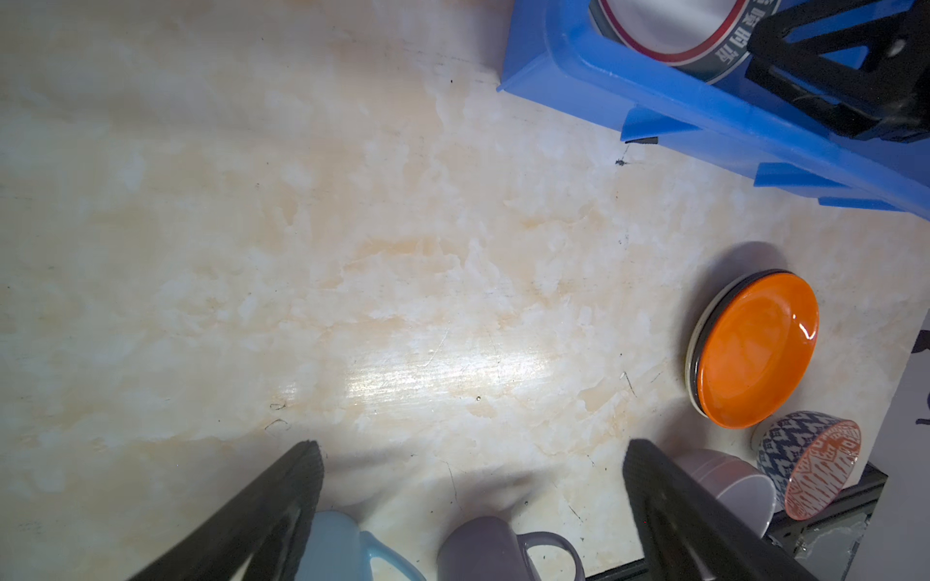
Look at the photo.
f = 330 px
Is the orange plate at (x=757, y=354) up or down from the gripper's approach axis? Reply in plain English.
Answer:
In the gripper's own frame, pointing straight at the orange plate at (x=757, y=354) requires the gripper to move down.
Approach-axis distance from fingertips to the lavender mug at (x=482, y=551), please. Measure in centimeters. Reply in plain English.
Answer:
Only counting the approach direction, the lavender mug at (x=482, y=551) is forward of the fingertip plane by 8.3 centimeters.
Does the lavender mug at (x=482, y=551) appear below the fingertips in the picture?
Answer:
Yes.
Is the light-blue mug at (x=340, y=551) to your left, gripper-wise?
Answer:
Yes
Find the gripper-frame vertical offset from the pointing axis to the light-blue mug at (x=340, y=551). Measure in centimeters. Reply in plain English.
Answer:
The gripper's vertical error to the light-blue mug at (x=340, y=551), expressed in its own frame, is 15.9 centimeters down.
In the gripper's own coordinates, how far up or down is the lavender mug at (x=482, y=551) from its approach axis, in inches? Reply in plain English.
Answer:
The TCP, moving up or down in the gripper's own frame to center on the lavender mug at (x=482, y=551), needs to go 8.6 inches down.
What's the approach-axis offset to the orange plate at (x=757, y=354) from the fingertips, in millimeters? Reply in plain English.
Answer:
The gripper's remaining advance to be level with the orange plate at (x=757, y=354) is 204 millimeters.
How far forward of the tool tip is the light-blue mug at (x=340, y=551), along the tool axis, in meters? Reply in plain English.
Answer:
Along the gripper's pointing direction, the light-blue mug at (x=340, y=551) lies ahead of the fingertips by 0.056 meters.
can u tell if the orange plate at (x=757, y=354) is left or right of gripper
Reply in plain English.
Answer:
Relative to the end effector, the orange plate at (x=757, y=354) falls on the right.
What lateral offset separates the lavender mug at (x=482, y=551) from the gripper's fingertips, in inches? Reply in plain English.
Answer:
For the fingers to line up with the lavender mug at (x=482, y=551), the hand should shift 0.5 inches right.
